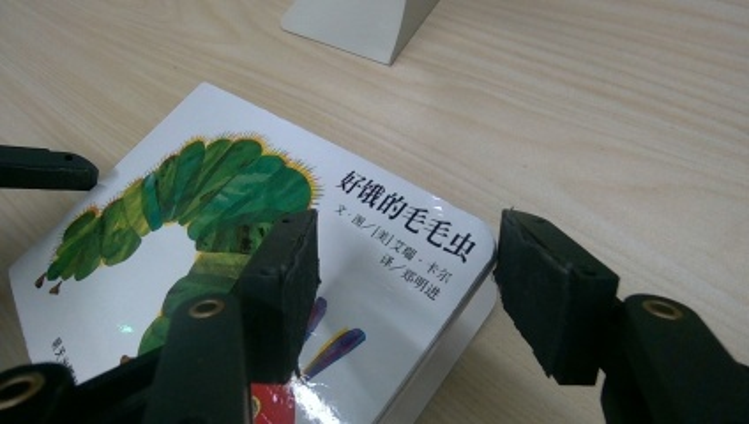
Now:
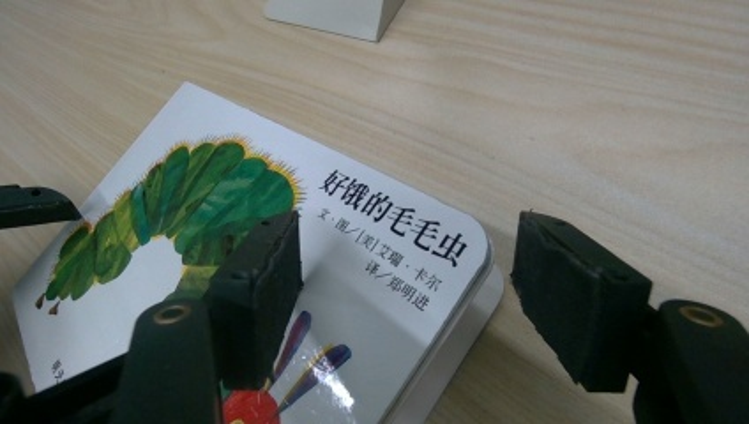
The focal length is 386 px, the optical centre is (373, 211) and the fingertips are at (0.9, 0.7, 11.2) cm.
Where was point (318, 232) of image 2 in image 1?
[335, 226]
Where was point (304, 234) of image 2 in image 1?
[321, 229]
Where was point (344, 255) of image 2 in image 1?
[360, 248]
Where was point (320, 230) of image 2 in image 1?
[337, 224]
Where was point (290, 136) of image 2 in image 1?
[308, 138]
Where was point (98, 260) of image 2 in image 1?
[104, 243]
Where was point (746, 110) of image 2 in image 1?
[697, 159]
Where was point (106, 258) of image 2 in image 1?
[114, 242]
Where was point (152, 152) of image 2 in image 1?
[167, 144]
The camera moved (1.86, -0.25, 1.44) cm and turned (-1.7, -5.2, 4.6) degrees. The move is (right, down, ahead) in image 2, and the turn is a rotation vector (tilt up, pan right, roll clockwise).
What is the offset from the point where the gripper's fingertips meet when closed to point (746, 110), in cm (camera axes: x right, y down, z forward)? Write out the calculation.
In image 1: (697, 159)
Lens distortion: small
Without the rotation = (697, 159) rotated by (1.7, 5.2, -4.6) degrees = (758, 112)
Disparity in x = 758 - 746 = 12 px
Pixels from centre = 758 - 373 = 385 px
Depth = (focal length * move right - pixels from centre * move ahead) / disparity = (386 * 1.86 - 385 * 1.44) / 12 = (717.96 - 554.4) / 12 = 163.56 / 12 = 13.6 cm
Right of the camera = (x - centre x) * depth / focal length = (746 - 373) * 13.6 / 386 = 13.1 cm
Down from the camera = (y - centre y) * depth / focal length = (110 - 211) * 13.6 / 386 = -3.6 cm
Offset = (right, down, depth) - fingertips = (13.1, -3.6, 13.6) - (0.9, 0.7, 11.2) = (12.2, -4.3, 2.4) cm
Between the fingers? no
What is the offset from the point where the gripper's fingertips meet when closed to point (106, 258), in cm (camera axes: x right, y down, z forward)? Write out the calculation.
In image 1: (114, 242)
Lens distortion: small
Without the rotation = (114, 242) rotated by (1.7, 5.2, -4.6) degrees = (165, 247)
Disparity in x = 165 - 106 = 59 px
Pixels from centre = 165 - 373 = -208 px
Depth = (focal length * move right - pixels from centre * move ahead) / disparity = (386 * 1.86 - (-208) * 1.44) / 59 = (717.96 - (-299.52)) / 59 = 1017.48 / 59 = 17.2 cm
Right of the camera = (x - centre x) * depth / focal length = (106 - 373) * 17.2 / 386 = -11.9 cm
Down from the camera = (y - centre y) * depth / focal length = (258 - 211) * 17.2 / 386 = 2.1 cm
Offset = (right, down, depth) - fingertips = (-11.9, 2.1, 17.2) - (0.9, 0.7, 11.2) = (-12.8, 1.4, 6.0) cm
Between the fingers? no
